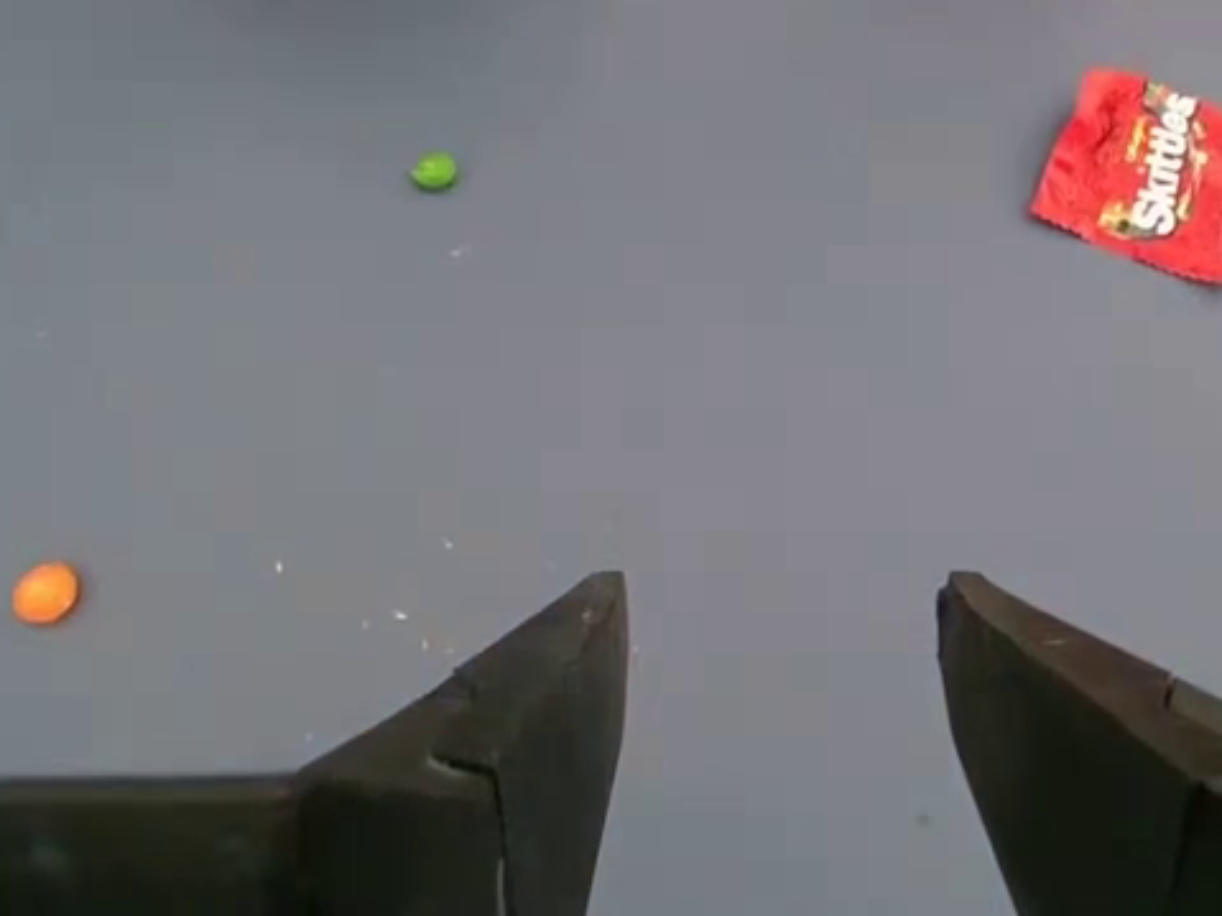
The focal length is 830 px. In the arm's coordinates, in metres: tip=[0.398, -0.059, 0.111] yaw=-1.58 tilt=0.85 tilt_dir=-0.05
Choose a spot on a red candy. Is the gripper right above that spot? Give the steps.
Red candy: pixel (1149, 190)
Spot straight below the gripper: (729, 746)
Error right in the picture ≈ 0.149 m
Error up in the picture ≈ 0.187 m
Picture right, in the arm's axes = (cos(yaw), sin(yaw)) = (cos(-1.58), sin(-1.58)) = (-0.009, -1.000)
Picture up, in the arm's axes = (-sin(yaw), cos(yaw)) = (1.000, -0.009)
Move = error right × picture right + error up × picture up = 0.149 × (-0.009, -1.000) + 0.187 × (1.000, -0.009) = (0.186, -0.151) m
Goal = tip + move = (0.398, -0.059) + (0.186, -0.151) = (0.584, -0.210) m
Distance to move = √(0.186² + (-0.151)²) = 0.240 m
Lined up (within 0.02 m)? 0.240 ≥ 0.02, so no
